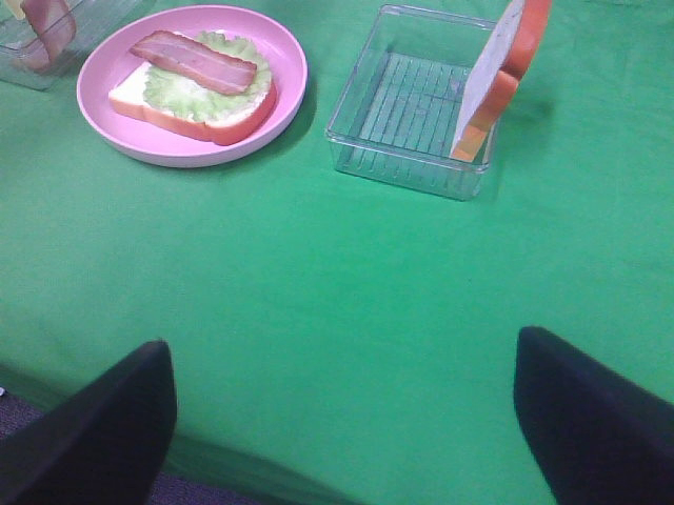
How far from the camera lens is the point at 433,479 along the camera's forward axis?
1.021 feet

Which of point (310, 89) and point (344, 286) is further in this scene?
point (310, 89)

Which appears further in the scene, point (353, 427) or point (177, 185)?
point (177, 185)

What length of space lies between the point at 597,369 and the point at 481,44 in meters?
0.479

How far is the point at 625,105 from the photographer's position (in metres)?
0.505

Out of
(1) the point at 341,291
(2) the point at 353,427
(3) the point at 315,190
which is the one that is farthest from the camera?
(3) the point at 315,190

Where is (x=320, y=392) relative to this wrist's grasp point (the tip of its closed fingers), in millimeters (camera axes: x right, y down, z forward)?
(-11, 71, 220)

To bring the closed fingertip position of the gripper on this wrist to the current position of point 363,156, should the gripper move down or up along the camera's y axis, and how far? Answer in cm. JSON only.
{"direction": "up", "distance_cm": 9.5}

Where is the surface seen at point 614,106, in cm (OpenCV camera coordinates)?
(26.3, -12.1, 50.3)

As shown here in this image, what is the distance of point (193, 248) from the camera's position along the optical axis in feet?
1.320

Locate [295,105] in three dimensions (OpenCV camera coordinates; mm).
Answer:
(-36, -112, 458)

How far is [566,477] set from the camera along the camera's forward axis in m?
0.099

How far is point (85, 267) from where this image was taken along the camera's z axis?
0.391 m

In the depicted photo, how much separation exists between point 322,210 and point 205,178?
104 mm

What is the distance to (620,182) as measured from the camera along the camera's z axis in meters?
0.448

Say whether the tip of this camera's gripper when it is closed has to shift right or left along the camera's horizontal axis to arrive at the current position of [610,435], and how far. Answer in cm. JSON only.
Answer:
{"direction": "right", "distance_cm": 4.3}

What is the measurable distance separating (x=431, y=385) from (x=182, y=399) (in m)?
0.160

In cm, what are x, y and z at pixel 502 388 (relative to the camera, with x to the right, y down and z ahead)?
(10.7, 10.0, 34.2)

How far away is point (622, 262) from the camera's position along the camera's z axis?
0.401 metres

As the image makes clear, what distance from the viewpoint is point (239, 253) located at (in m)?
0.401

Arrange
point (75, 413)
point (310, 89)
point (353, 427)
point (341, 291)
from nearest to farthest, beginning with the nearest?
1. point (75, 413)
2. point (353, 427)
3. point (341, 291)
4. point (310, 89)

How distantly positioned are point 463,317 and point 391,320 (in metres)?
0.051

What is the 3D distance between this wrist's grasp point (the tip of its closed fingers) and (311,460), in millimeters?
224

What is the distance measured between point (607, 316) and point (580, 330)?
2.4 cm

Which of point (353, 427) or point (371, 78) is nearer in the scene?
point (353, 427)

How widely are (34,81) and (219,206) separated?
241 mm

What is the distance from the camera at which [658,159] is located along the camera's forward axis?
18.33 inches
